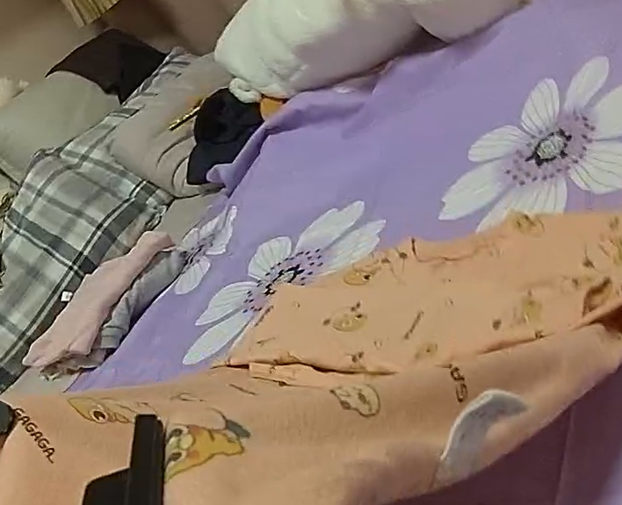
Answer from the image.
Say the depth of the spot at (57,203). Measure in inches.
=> 42.7 in
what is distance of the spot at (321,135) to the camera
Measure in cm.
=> 81.9 cm
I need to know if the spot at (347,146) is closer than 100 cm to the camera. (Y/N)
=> Y
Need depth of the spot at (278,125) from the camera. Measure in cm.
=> 85.1 cm
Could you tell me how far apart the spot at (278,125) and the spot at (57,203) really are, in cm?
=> 55.9 cm
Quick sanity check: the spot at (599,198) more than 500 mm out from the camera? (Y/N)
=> N
